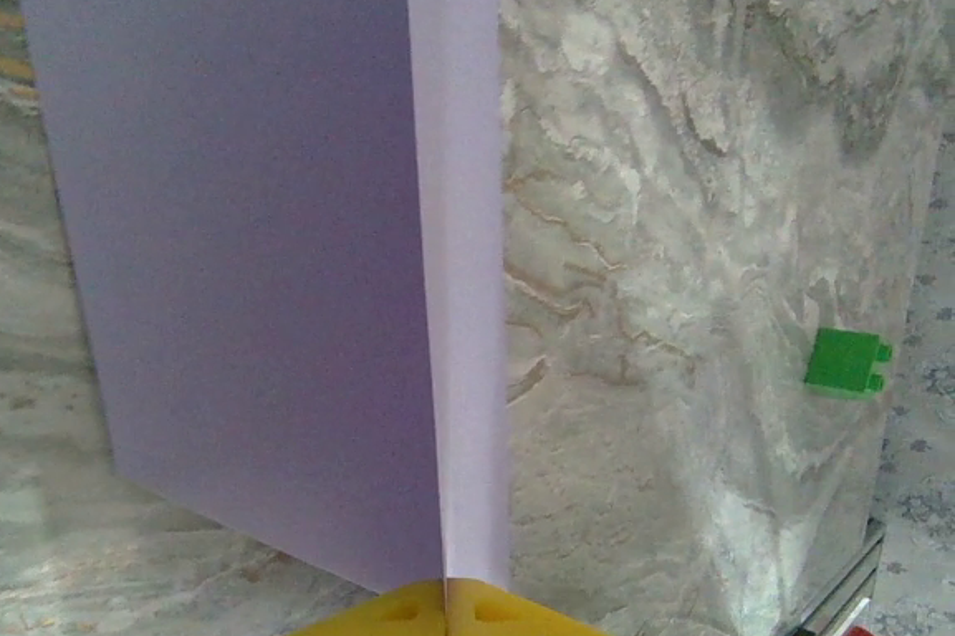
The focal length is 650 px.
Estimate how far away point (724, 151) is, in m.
0.235
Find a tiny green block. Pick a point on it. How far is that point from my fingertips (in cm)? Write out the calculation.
Where the fingertips would meet: pixel (442, 618), depth ≈ 9.3 cm
Tiny green block: pixel (848, 361), depth ≈ 33.6 cm
Ahead = object depth - fingertip depth = 33.6 - 9.3 = 24.3 cm
Right of the fingertips ≈ 21.5 cm
Down from the fingertips ≈ -4.1 cm
Total distance = sqrt(ahead^2 + right^2 + down^2) = sqrt(24.3^2 + 21.5^2 + (-4.1)^2) = 32.7 cm
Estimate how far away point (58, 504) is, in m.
0.101
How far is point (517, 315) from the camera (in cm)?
17.1
